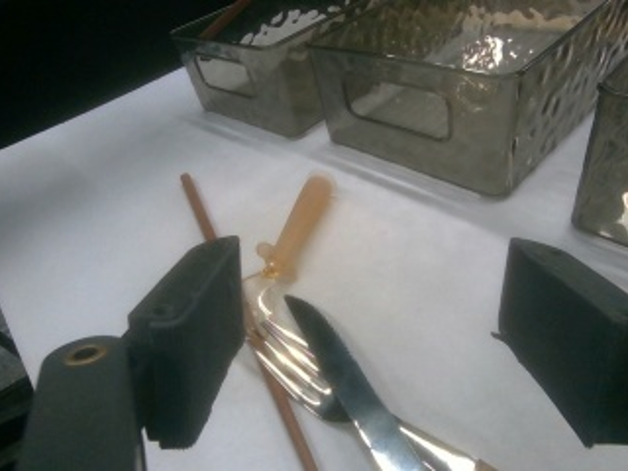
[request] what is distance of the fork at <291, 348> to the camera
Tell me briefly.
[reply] It's roughly 20 cm from the lens.
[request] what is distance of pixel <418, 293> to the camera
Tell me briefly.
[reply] It's roughly 21 cm from the lens.
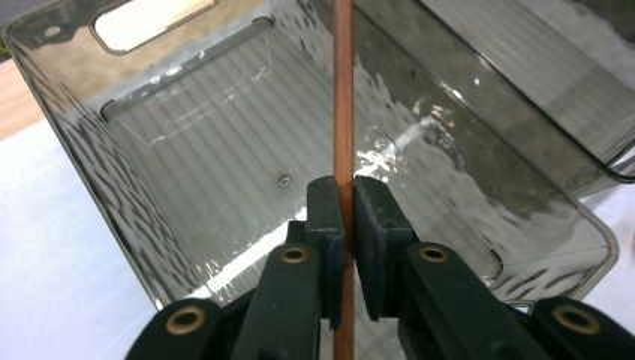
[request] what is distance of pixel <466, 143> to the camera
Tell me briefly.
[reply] It's roughly 16 cm from the lens.
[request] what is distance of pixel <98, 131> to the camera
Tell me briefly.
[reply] It's roughly 21 cm from the lens.
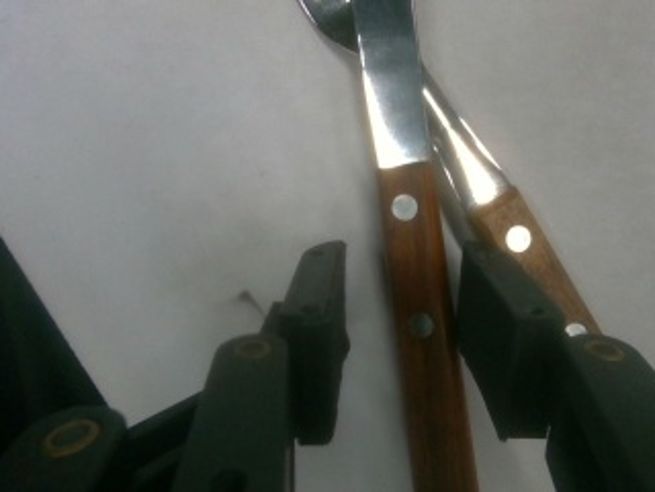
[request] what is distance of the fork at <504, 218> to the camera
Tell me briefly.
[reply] It's roughly 10 cm from the lens.
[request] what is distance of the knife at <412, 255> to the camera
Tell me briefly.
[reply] It's roughly 10 cm from the lens.
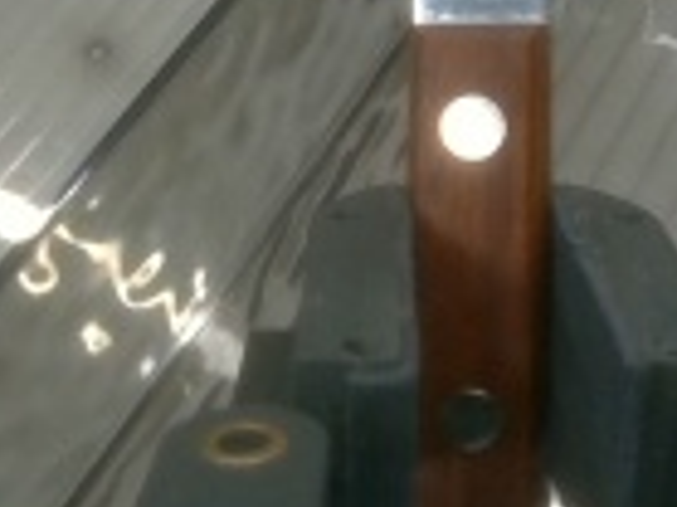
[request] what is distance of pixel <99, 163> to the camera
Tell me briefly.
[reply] It's roughly 19 cm from the lens.
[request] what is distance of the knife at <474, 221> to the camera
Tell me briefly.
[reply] It's roughly 9 cm from the lens.
